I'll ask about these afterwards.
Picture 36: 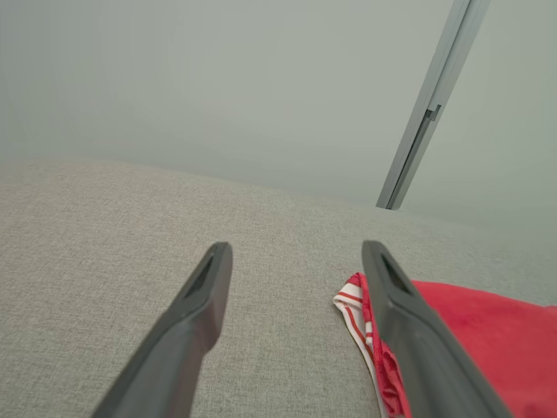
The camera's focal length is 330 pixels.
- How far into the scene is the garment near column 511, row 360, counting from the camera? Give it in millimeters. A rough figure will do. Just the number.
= 195
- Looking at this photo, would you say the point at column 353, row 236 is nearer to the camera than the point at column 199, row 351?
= No.
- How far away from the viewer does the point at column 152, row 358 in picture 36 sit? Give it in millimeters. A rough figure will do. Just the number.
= 67
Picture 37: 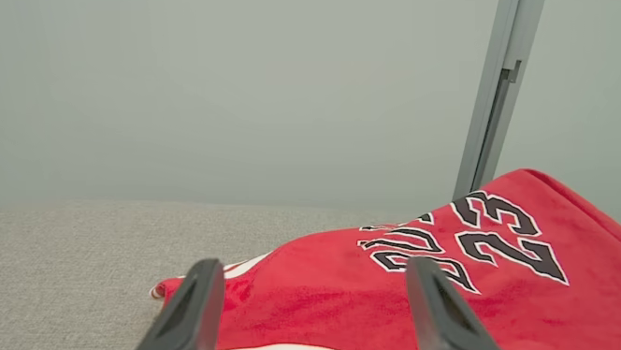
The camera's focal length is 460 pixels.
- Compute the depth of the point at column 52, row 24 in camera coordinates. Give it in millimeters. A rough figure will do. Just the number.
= 690
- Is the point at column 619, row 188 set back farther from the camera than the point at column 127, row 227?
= Yes.
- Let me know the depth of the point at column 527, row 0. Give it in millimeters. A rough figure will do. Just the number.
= 702
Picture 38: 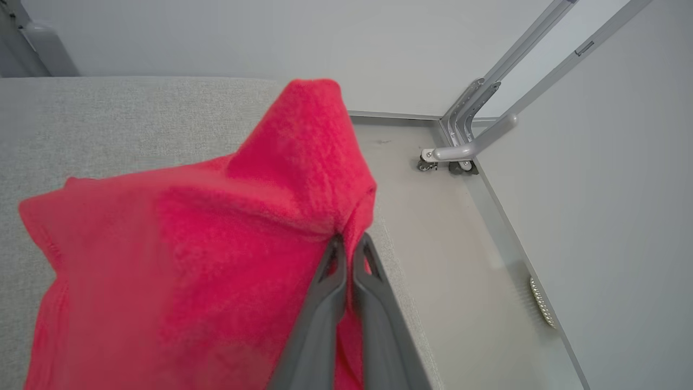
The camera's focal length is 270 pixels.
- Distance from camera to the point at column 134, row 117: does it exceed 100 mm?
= Yes.
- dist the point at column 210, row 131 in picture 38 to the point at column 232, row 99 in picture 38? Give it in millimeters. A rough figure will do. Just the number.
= 54
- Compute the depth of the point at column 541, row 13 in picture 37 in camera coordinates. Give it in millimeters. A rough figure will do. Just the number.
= 707
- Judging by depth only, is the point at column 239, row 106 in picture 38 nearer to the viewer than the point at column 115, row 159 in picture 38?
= No.
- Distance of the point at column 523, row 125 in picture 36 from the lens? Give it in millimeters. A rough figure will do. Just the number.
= 702
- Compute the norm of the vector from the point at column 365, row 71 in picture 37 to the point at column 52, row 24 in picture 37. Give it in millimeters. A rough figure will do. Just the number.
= 455
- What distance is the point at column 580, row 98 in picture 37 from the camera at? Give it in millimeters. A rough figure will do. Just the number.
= 748
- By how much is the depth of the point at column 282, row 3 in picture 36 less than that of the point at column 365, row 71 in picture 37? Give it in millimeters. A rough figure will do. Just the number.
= 108
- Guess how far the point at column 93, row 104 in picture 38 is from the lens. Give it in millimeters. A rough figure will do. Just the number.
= 242
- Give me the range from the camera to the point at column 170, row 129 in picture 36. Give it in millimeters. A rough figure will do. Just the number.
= 731
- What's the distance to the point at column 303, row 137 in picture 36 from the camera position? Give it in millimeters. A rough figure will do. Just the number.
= 732
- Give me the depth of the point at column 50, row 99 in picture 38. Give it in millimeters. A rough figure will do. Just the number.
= 232
